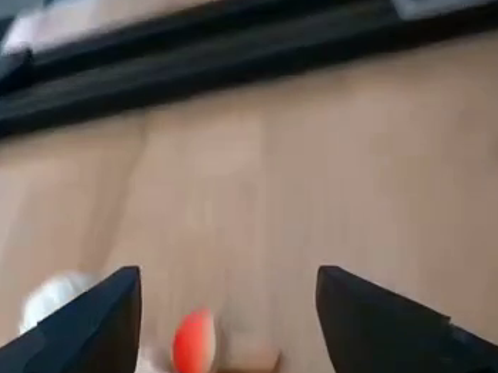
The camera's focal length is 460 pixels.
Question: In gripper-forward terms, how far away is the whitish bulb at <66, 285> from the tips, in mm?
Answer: approx. 49 mm

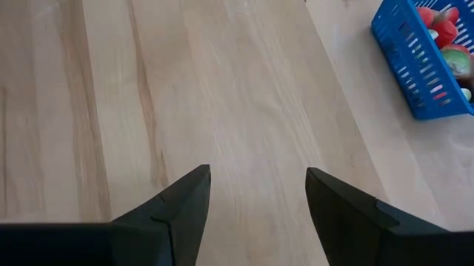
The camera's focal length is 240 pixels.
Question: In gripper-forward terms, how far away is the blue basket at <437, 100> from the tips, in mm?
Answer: approx. 117 mm

